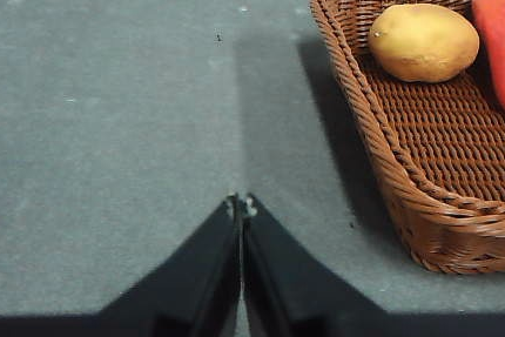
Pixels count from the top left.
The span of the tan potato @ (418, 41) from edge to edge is 6.0 cm.
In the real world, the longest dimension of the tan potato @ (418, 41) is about 8.6 cm.
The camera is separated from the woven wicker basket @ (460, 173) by 34.0 cm.
